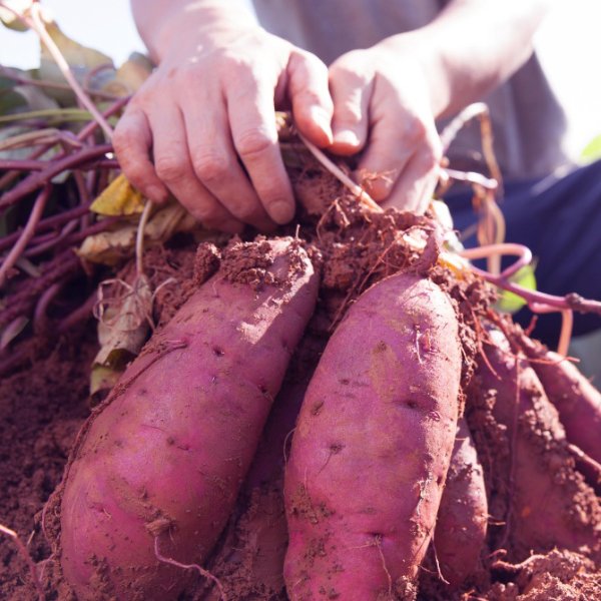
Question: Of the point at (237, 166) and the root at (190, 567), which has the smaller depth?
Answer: root at (190, 567)

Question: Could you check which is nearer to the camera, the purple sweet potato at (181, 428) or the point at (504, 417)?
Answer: purple sweet potato at (181, 428)

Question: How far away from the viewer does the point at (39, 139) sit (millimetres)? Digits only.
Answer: 605

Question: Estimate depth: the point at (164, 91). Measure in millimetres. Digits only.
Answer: 534

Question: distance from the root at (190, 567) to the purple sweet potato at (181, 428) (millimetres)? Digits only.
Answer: 60

